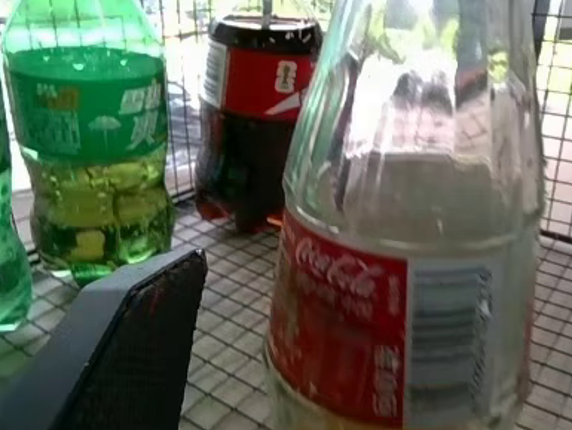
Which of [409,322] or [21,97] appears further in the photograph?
[21,97]

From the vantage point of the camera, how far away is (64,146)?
244 millimetres

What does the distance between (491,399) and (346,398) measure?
0.026 metres

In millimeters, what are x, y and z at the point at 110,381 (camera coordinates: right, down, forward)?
(-19, 19, 67)

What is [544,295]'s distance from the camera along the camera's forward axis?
281 mm

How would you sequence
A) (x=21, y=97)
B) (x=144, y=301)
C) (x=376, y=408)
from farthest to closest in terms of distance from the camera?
(x=21, y=97) > (x=376, y=408) > (x=144, y=301)

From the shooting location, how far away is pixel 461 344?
0.320 feet

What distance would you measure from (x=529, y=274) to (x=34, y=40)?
0.205m

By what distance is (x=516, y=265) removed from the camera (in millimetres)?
97

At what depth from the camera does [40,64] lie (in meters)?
0.234

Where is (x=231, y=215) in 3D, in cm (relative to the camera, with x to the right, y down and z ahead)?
(-2.9, 0.0, 33.0)

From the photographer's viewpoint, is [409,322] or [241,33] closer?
[409,322]

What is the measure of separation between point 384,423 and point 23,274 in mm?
178

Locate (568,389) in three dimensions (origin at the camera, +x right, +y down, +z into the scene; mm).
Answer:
(112, 69, 219)

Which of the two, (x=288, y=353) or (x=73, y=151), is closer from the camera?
(x=288, y=353)

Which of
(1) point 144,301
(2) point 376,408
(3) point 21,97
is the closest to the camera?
(1) point 144,301

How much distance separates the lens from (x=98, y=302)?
2.95 inches

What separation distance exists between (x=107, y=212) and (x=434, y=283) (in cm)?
19.3

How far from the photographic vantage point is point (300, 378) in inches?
4.36

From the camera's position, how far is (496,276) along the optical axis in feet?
0.314

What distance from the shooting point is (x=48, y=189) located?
10.11 inches

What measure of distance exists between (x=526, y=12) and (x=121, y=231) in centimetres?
20.7

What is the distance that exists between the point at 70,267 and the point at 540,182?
222 millimetres
